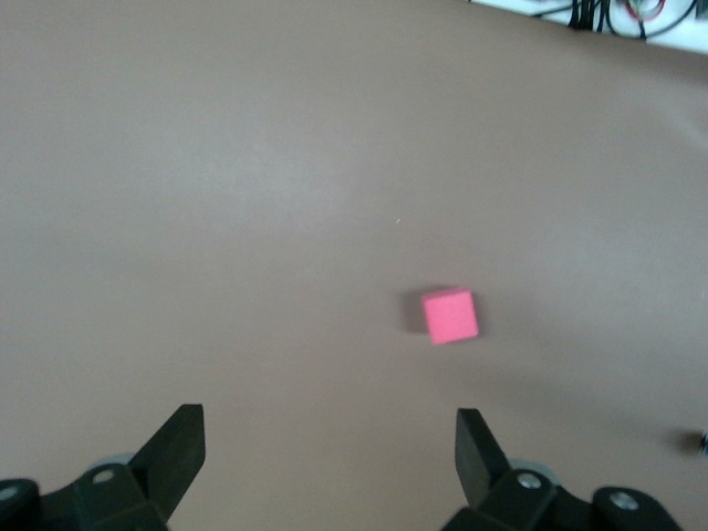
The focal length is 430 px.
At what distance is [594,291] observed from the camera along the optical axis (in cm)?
60.0

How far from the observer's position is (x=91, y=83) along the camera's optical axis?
63.7cm

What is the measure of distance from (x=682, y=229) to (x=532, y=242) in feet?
0.663

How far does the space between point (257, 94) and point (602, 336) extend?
604 millimetres

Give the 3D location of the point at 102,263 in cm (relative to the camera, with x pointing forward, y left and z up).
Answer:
(65.3, 39.2, 1.0)

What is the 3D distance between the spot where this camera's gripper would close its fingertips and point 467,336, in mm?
427

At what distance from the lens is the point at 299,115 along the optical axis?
0.617m

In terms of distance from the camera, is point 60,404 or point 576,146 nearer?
point 576,146

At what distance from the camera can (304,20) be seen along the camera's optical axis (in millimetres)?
607

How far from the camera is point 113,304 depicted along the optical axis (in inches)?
25.83

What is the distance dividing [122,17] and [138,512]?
0.749m

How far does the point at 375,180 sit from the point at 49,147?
501mm

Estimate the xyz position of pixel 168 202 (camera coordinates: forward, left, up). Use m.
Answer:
(0.640, 0.283, 0.101)

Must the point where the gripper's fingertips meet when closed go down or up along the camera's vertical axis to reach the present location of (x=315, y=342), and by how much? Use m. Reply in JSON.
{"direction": "down", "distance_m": 0.045}

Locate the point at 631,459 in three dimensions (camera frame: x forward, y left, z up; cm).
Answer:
(61.0, -39.3, -27.2)

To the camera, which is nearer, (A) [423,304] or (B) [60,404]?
(A) [423,304]

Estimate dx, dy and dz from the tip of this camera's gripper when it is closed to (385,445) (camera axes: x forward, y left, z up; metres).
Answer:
(0.473, -0.052, -0.199)

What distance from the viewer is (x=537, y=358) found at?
0.612 m

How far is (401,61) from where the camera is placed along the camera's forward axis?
1.969 feet

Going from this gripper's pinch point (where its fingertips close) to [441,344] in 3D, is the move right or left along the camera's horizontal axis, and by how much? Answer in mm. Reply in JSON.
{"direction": "right", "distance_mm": 133}

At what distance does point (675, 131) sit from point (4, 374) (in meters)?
1.059

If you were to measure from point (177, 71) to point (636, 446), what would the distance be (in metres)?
0.860

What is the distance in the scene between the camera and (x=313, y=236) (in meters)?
0.626

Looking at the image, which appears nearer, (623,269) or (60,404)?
(623,269)

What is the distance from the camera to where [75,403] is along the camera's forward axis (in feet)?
2.200
